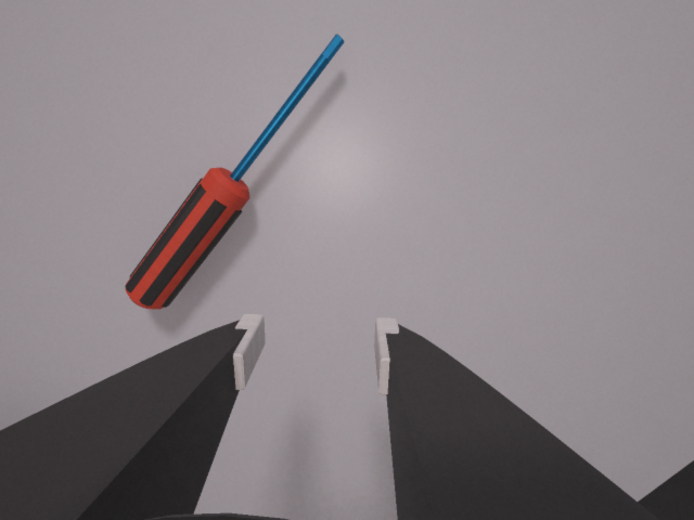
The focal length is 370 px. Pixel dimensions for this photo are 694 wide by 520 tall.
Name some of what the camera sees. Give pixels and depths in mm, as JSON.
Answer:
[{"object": "screwdriver", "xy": [208, 212], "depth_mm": 164}]

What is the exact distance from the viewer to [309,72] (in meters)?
0.156

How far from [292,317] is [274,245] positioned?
4.2cm

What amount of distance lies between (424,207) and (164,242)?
4.93 inches

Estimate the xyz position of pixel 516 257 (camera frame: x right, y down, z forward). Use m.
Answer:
(0.087, -0.001, 0.188)

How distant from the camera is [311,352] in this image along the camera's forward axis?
0.678ft

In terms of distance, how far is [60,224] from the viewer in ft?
0.627

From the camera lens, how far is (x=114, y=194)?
186 millimetres

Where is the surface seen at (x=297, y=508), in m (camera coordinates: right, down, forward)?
(-0.032, 0.162, 0.237)

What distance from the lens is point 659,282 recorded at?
0.622ft

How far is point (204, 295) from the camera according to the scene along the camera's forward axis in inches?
7.85

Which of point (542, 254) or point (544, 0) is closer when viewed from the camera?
point (544, 0)

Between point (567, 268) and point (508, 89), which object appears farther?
point (567, 268)

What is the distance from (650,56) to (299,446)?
269 millimetres

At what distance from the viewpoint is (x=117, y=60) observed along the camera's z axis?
0.555ft

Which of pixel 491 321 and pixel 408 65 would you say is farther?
pixel 491 321

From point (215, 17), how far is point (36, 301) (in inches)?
7.03

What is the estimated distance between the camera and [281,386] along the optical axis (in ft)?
0.699
